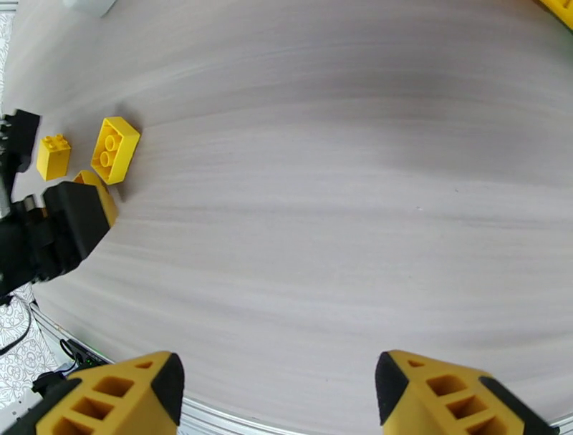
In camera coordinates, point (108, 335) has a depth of 33.6 centimetres.
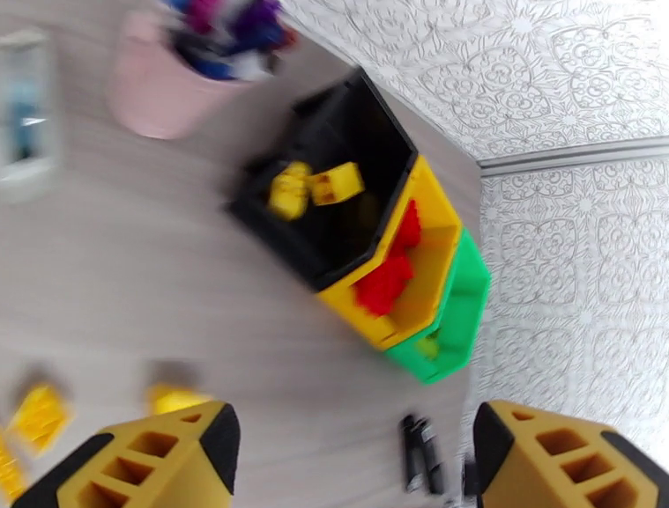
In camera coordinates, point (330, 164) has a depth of 40.0 centimetres.
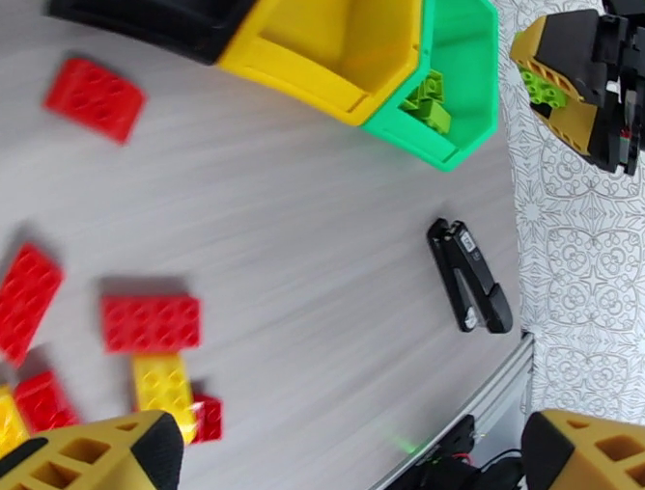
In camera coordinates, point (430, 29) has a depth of 26.7 centimetres.
